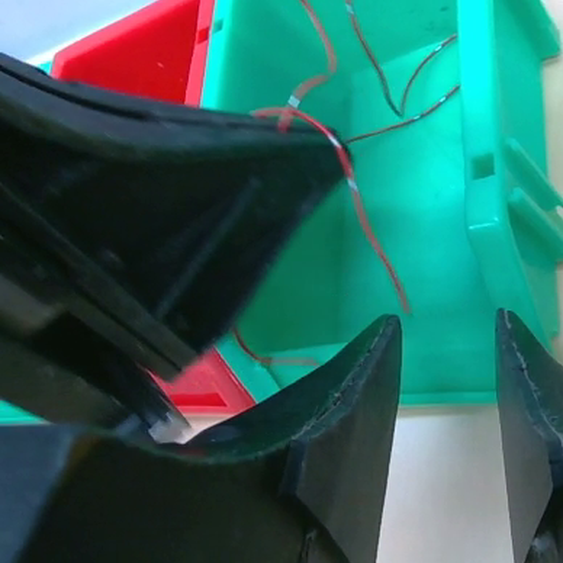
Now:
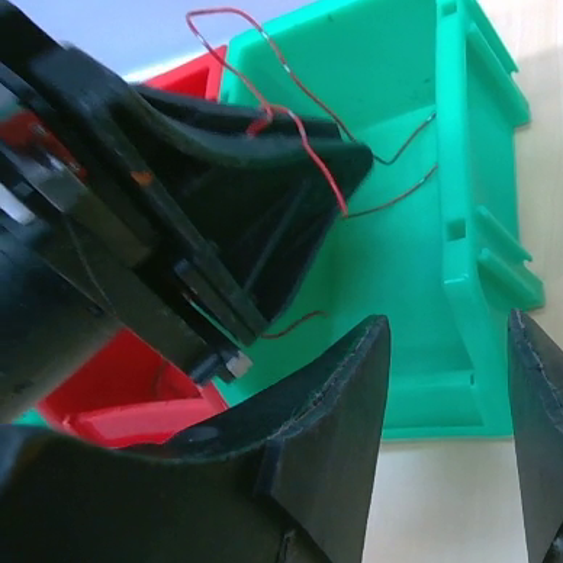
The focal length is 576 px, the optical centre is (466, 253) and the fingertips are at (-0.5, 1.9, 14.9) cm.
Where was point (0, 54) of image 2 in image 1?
out of view
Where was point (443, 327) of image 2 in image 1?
[469, 279]
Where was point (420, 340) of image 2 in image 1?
[444, 294]
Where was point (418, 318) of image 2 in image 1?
[442, 268]
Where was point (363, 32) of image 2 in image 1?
out of view
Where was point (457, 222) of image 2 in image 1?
[484, 158]
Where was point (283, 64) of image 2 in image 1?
out of view
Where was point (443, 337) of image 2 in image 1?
[469, 291]
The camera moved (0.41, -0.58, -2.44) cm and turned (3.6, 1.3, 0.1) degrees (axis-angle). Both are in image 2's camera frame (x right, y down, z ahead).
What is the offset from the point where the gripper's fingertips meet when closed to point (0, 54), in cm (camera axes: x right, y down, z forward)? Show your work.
In image 1: out of view, so can't triangulate
Depth ≈ 13.1 cm
Right of the camera ≈ -10.8 cm
Down from the camera ≈ -4.6 cm
Offset = (right, down, depth) − fingertips = (-10.8, -4.6, 13.1) − (-0.5, 1.9, 14.9) = (-10.3, -6.5, -1.8) cm
Between the fingers? no
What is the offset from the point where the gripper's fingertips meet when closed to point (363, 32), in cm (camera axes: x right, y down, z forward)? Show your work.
In image 1: out of view, so can't triangulate
Depth ≈ 24.6 cm
Right of the camera = (x − centre x) × depth ÷ focal length = (363 − 466) × 24.6 ÷ 576 = -4.4 cm
Down from the camera = (y − centre y) × depth ÷ focal length = (32 − 253) × 24.6 ÷ 576 = -9.4 cm
Offset = (right, down, depth) − fingertips = (-4.4, -9.4, 24.6) − (-0.5, 1.9, 14.9) = (-3.9, -11.3, 9.7) cm
Between the fingers? no
